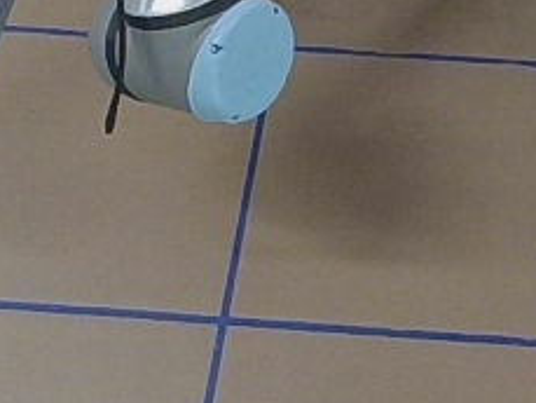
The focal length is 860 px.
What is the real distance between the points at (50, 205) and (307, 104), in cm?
35.6
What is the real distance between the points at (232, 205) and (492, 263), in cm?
33.8
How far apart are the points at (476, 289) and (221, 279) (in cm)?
31.0
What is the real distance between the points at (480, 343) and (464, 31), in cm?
46.0
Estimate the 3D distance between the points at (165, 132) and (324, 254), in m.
0.282
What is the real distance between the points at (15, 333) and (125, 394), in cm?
15.4
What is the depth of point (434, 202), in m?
1.112
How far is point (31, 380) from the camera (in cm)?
98.1
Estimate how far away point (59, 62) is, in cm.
123.4
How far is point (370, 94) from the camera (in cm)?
120.5
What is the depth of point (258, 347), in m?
1.003
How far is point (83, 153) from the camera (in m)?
1.151
